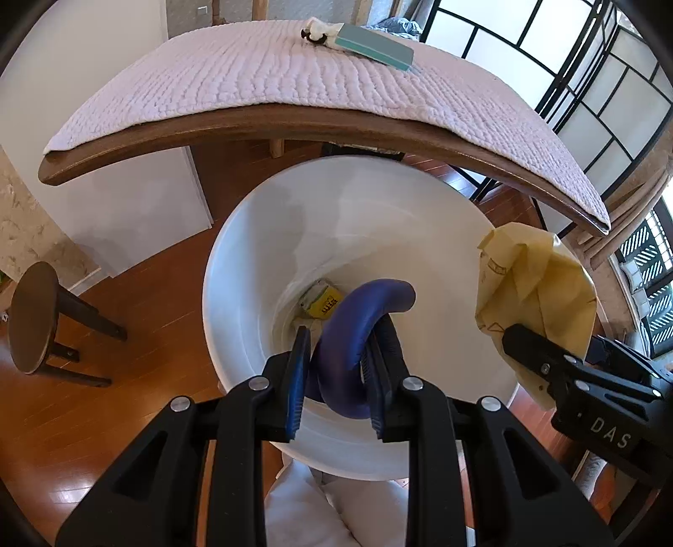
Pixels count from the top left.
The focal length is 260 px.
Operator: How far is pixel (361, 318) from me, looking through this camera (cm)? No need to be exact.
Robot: 10 cm
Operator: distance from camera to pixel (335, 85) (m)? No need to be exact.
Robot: 0.16 m
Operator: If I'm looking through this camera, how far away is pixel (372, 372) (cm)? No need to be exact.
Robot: 9 cm
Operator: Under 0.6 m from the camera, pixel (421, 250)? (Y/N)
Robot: Y
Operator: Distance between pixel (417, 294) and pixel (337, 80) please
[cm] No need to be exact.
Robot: 27 cm
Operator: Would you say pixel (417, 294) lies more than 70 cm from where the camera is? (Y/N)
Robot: N
